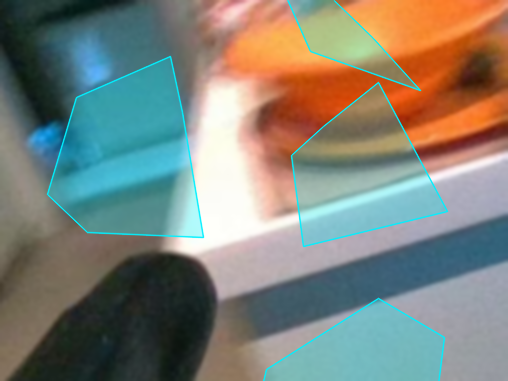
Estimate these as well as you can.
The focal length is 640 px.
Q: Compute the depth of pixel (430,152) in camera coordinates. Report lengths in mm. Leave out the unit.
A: 342
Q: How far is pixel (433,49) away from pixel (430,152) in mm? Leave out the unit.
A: 56
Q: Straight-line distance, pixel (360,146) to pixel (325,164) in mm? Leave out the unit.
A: 24
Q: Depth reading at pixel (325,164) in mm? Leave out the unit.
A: 370
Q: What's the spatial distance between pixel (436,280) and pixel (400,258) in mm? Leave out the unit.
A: 28
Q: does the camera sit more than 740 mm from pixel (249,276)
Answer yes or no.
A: No.
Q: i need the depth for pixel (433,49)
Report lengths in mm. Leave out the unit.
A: 326
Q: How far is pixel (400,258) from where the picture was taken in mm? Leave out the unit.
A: 359
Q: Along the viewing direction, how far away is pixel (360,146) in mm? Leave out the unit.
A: 359
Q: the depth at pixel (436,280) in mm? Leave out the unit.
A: 366
